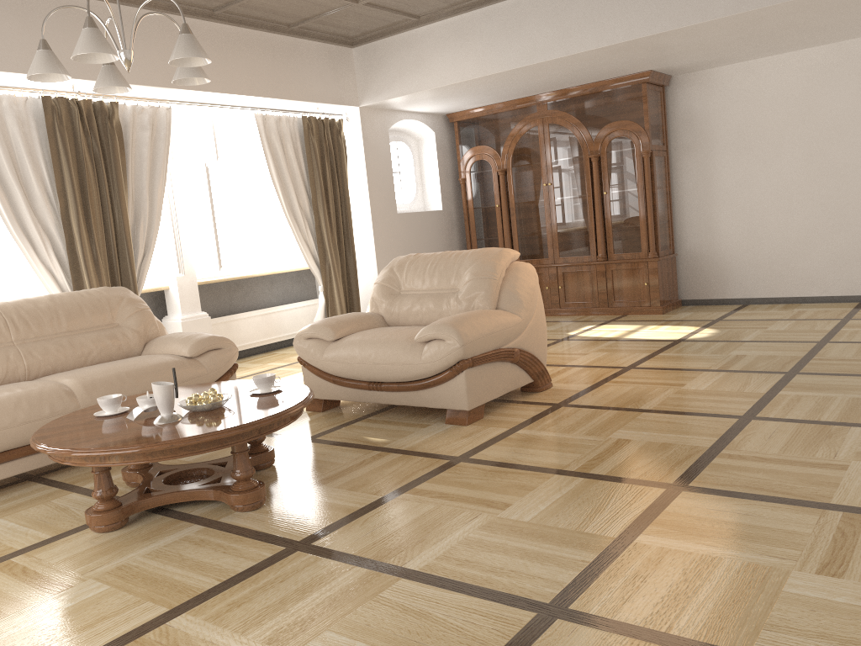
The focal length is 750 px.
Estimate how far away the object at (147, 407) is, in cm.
317.6
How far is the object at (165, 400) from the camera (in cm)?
302.9
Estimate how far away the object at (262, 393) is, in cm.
342.7
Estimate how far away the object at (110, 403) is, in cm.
329.7
